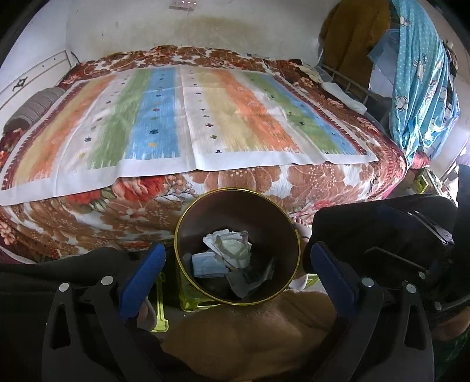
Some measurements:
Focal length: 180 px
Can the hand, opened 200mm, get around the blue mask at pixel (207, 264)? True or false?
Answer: true
